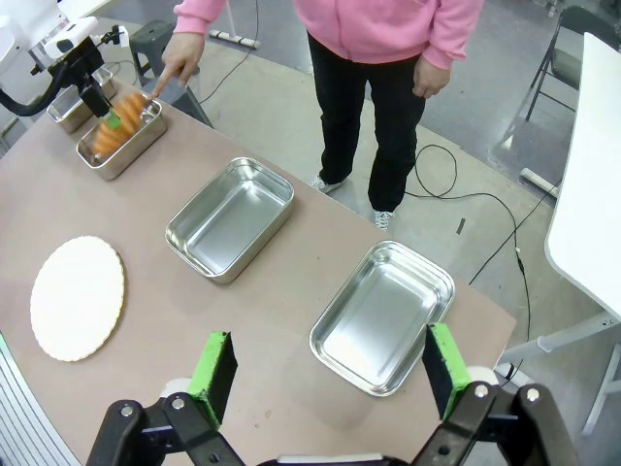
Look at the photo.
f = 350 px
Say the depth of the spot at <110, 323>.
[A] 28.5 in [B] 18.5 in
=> [B] 18.5 in
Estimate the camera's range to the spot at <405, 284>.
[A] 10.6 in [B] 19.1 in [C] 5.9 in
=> [B] 19.1 in
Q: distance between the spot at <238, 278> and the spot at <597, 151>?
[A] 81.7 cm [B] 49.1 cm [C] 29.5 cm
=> [A] 81.7 cm
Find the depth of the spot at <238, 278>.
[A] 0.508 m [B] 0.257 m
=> [A] 0.508 m
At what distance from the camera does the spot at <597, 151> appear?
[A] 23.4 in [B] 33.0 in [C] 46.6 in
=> [A] 23.4 in
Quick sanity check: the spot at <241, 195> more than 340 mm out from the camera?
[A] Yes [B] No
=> [A] Yes
